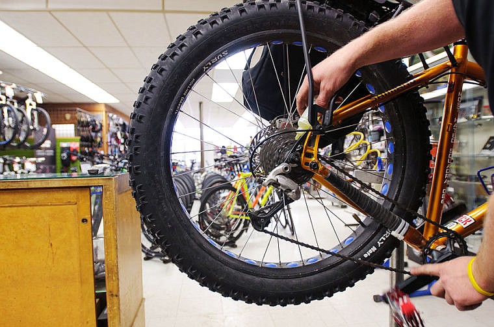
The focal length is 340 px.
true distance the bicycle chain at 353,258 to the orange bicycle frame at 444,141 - 0.338 m
